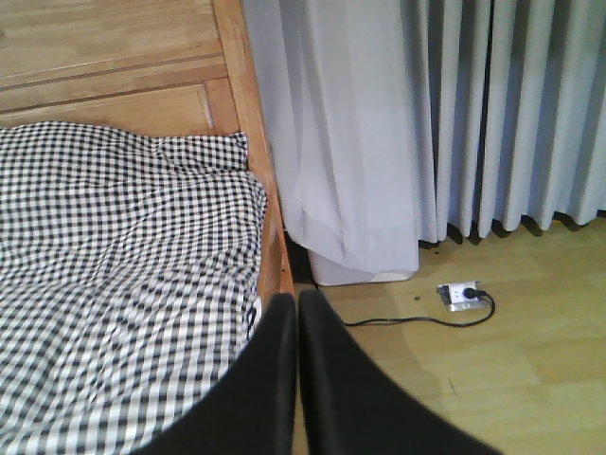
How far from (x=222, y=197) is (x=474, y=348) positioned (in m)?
0.790

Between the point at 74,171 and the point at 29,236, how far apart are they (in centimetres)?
17.1

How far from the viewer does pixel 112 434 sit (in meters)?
0.536

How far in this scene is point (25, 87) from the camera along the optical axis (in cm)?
119.0

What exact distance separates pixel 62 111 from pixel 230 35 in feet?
1.617

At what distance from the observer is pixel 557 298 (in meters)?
1.392

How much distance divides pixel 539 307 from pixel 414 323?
357mm

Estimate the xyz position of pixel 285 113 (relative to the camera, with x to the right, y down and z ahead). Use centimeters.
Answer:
(-2.2, -26.4, 133.5)

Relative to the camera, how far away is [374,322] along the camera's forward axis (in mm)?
1404

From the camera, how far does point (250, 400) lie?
2.86 inches

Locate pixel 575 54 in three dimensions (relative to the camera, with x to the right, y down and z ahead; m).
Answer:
(0.757, -0.408, 1.281)

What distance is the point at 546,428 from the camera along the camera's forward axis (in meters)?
1.061

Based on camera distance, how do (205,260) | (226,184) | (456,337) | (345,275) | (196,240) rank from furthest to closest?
(345,275)
(456,337)
(226,184)
(196,240)
(205,260)

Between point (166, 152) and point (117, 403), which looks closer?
point (117, 403)

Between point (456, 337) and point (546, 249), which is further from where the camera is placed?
point (546, 249)

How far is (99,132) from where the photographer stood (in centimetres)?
117.5

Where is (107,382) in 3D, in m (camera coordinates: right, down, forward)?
(-0.236, 0.223, 0.604)

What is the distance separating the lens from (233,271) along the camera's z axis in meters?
0.823

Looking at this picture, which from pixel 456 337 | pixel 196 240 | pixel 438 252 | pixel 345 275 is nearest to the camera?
pixel 196 240

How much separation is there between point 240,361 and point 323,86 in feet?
3.795

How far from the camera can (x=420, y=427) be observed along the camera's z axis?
6.4cm

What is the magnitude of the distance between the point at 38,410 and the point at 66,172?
624mm

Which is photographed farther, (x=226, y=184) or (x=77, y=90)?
(x=77, y=90)
